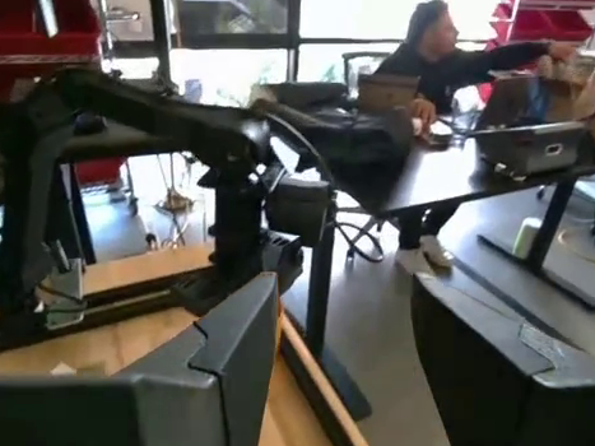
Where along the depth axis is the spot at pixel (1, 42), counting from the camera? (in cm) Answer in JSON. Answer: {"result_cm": 184.3}
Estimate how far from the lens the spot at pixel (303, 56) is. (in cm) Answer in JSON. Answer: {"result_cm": 345.3}
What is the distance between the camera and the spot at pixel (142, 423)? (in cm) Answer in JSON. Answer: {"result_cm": 3.5}
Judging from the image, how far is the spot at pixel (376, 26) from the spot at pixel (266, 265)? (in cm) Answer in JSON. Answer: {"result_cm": 350.7}
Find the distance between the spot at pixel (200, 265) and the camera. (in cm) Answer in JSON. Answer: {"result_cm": 85.9}
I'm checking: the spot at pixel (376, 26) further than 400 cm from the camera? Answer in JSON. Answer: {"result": false}
